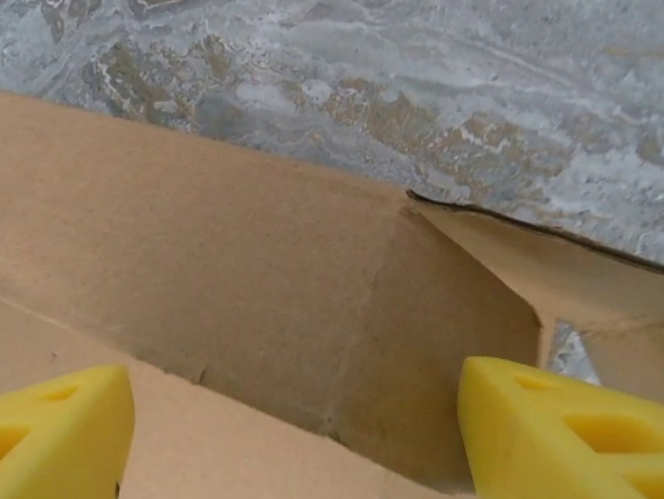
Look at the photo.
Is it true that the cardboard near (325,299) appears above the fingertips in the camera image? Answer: yes
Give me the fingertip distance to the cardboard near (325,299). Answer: roughly 18 millimeters
